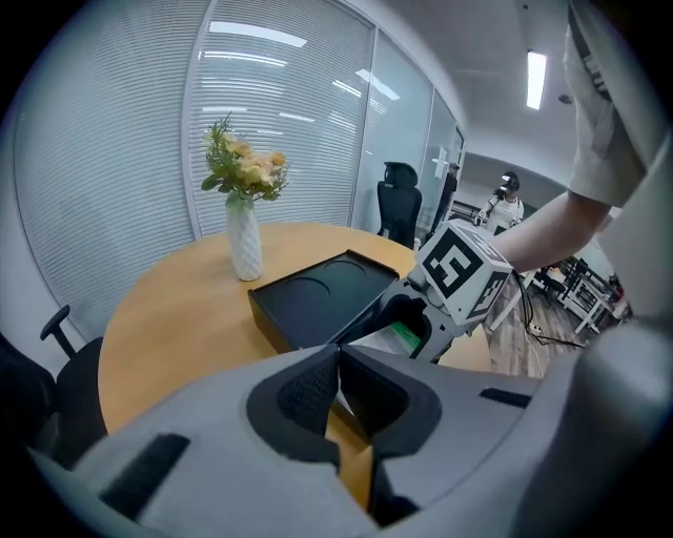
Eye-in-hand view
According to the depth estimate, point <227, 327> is 24.2 cm from the camera.
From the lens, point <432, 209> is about 232.2 cm away.
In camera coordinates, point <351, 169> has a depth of 104.7 cm.
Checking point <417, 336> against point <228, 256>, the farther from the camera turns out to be point <228, 256>.
